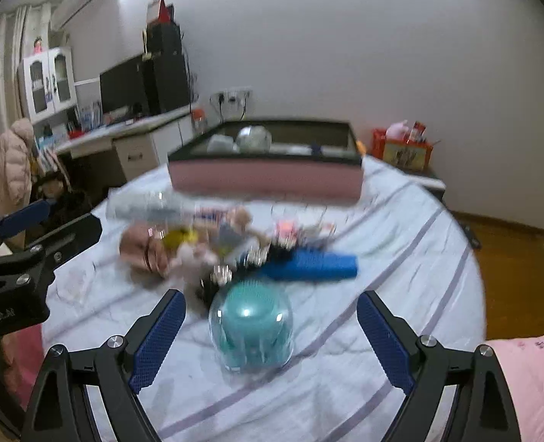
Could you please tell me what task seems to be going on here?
Probably picking up objects from a pile
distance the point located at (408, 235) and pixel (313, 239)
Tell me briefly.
Around 0.110 meters.
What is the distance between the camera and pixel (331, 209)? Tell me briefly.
Somewhere near 0.274 meters.
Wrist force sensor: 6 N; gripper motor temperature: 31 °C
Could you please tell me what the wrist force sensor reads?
6 N
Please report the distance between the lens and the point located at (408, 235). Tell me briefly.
Roughly 0.222 meters from the viewpoint.
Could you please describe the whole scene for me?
A table with a pale, patterned covering holds a pile of mixed small objects, with a rounded teal item at the front and a flat blue item behind it. A dark reddish-brown open box or tray with a pale rim sits further back, and black gripper fingers reach in from the left and right edges. Behind the table are a pale wall, some furniture and a brown floor.
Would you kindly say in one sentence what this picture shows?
It shows a robot-style gripper in front of a table with a cluttered pile of small objects and a dark open box or tray behind them.
